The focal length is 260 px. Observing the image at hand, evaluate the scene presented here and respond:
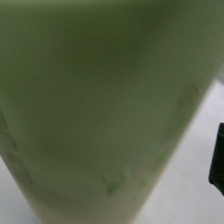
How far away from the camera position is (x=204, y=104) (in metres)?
0.26

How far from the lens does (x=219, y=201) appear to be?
0.20 meters

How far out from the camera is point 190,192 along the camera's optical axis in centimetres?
20.7

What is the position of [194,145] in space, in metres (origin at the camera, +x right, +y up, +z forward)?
(0.066, -0.027, 0.232)

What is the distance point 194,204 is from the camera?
0.20 meters

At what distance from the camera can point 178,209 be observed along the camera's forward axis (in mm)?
199

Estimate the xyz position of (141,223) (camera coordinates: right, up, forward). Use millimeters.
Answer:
(20, -78, 190)

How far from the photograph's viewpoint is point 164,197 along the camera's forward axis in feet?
0.67

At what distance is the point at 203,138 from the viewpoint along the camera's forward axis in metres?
0.24

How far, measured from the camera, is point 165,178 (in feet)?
0.69

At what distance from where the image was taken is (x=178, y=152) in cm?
22.6

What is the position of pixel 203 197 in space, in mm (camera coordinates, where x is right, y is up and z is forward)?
(65, -62, 206)

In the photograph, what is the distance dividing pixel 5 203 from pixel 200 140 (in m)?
0.17
